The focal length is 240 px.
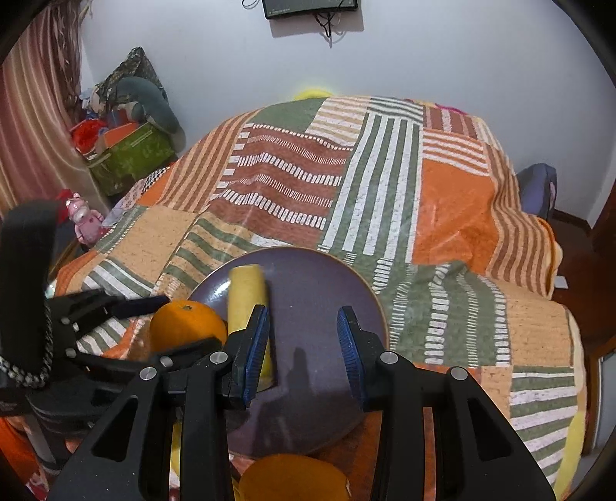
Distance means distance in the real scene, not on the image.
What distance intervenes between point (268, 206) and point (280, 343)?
0.573 ft

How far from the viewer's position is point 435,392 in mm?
58

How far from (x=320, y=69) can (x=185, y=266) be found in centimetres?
108.0

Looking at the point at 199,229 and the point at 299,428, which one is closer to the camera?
the point at 299,428

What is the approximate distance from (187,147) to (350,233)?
1520mm

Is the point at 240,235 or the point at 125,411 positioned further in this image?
the point at 240,235

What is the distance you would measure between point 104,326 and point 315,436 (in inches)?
11.30

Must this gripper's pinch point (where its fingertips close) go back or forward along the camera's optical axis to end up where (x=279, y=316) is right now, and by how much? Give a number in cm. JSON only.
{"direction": "forward", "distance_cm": 7.2}

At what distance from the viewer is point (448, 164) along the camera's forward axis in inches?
11.36

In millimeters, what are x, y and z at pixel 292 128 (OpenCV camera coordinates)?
(-15, -210, 354)

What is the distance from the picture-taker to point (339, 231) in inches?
11.00

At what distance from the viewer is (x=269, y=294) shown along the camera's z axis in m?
0.22

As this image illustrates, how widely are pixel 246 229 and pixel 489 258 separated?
0.29m

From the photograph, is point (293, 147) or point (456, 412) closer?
point (456, 412)

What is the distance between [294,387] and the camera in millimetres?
163

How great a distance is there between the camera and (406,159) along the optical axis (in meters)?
0.30

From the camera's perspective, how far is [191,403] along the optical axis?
0.06 m

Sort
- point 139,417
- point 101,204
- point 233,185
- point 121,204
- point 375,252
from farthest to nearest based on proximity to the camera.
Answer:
point 101,204, point 121,204, point 233,185, point 375,252, point 139,417

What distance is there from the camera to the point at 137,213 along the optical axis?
1.162 feet

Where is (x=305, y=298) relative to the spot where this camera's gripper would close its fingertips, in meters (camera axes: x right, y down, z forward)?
(0.002, 0.000, 0.077)

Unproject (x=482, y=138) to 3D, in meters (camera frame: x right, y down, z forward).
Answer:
(0.340, -0.220, 0.308)

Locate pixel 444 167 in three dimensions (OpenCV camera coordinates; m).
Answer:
(0.210, -0.130, 0.286)

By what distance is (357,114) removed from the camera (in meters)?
0.37

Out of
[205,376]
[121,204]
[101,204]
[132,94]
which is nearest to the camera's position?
[205,376]

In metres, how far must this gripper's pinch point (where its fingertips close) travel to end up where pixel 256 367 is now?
0.05

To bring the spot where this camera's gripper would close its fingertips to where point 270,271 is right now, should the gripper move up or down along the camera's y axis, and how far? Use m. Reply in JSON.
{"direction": "up", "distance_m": 0.021}

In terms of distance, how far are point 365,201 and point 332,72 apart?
3.135 ft
